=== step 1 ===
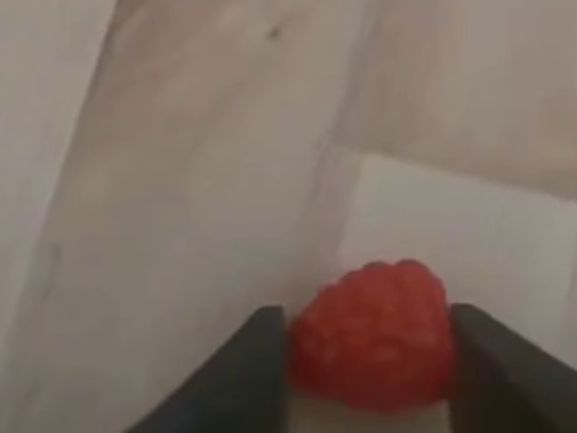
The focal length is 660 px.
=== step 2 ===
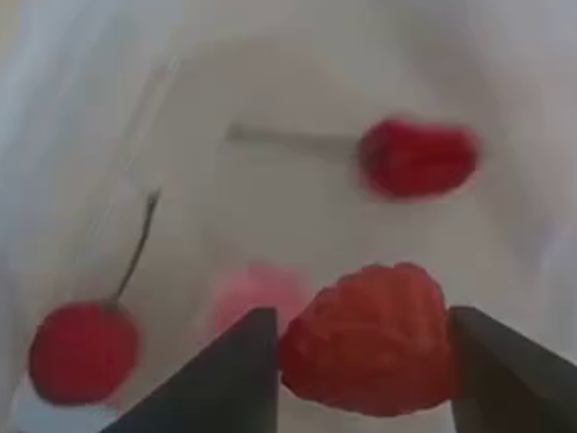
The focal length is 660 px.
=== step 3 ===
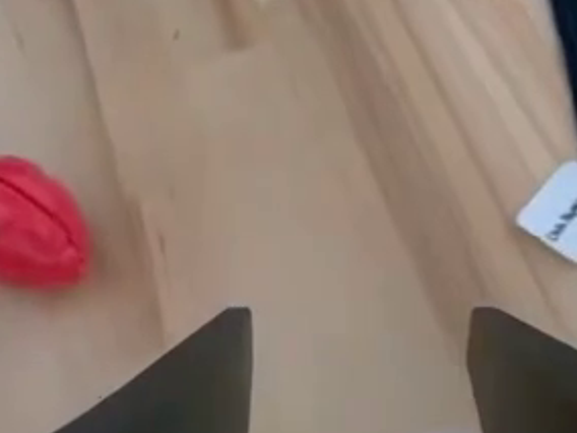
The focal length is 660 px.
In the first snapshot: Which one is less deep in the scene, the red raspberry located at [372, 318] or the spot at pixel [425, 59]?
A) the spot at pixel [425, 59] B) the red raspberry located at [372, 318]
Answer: B)
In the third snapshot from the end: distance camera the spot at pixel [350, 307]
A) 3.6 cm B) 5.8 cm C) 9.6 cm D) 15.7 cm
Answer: C)
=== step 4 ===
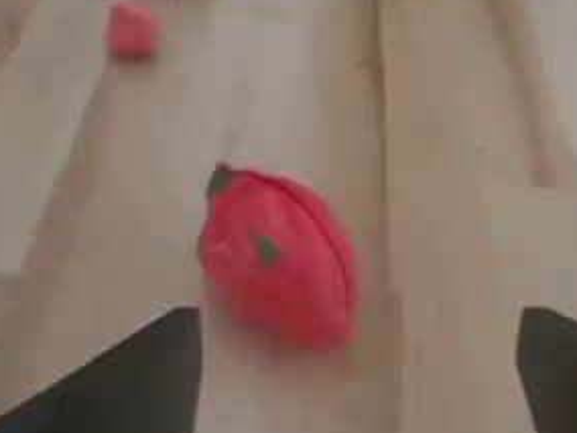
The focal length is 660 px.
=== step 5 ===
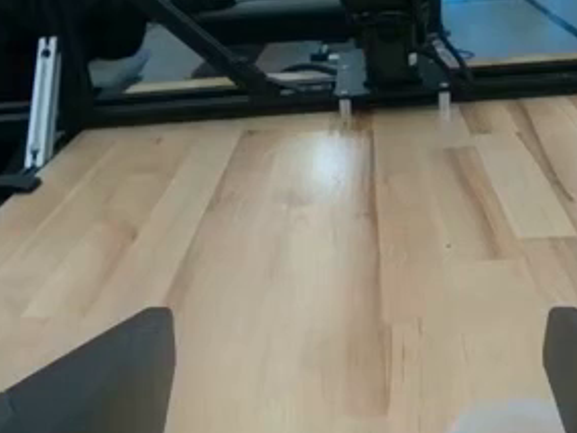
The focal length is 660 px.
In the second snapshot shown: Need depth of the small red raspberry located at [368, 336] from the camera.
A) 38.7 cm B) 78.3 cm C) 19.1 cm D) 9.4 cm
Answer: D)
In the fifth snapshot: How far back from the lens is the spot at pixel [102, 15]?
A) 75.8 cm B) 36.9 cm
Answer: A)
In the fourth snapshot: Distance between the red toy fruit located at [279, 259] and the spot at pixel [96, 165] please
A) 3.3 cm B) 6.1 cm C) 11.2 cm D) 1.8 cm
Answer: C)
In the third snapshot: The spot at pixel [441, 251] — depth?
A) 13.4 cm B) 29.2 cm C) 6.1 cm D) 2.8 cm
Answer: B)
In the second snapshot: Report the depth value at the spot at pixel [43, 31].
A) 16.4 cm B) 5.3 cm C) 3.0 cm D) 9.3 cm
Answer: A)
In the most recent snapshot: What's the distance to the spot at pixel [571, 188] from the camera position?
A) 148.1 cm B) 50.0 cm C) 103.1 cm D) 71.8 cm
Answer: B)
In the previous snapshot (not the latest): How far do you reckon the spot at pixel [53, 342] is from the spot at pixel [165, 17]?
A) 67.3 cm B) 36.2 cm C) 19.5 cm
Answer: C)
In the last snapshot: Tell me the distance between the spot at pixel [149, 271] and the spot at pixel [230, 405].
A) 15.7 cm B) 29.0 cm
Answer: A)
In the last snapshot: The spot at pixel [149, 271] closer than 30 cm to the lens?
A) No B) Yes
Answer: A)
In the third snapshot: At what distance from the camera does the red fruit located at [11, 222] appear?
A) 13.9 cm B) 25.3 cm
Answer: B)
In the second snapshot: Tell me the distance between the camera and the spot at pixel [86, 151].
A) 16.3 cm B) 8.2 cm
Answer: A)
